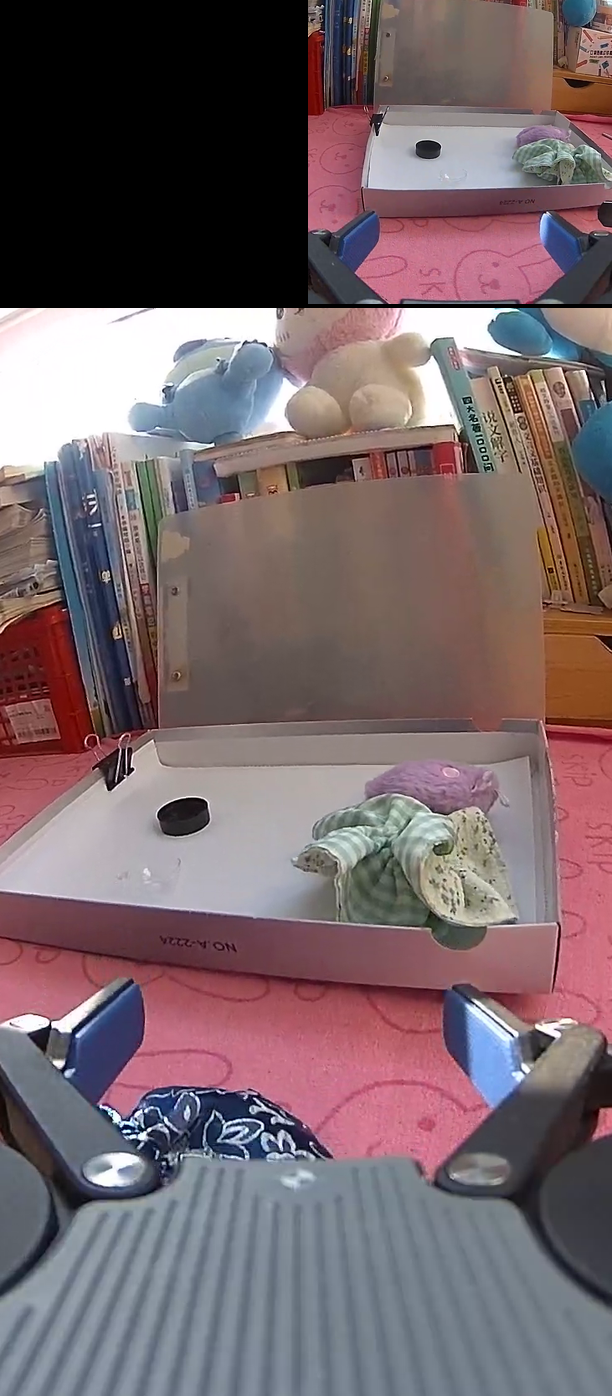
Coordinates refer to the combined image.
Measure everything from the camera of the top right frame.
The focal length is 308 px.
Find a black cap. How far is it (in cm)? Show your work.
Location: (429, 148)
Edge pixels: (415, 149), (441, 149)
Size in the image = 441 - 415 = 26 px
Physical size ≈ 3.4 cm
Distance from the camera = focal length * physical size / size in the image = 308 * 3.4 / 26 = 40.3 cm
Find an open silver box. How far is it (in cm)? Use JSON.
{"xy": [494, 203], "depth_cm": 29.5}
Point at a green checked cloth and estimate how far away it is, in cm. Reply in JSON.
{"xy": [560, 160], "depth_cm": 31.1}
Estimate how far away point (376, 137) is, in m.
0.424
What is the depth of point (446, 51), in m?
0.512
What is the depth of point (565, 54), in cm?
62.4
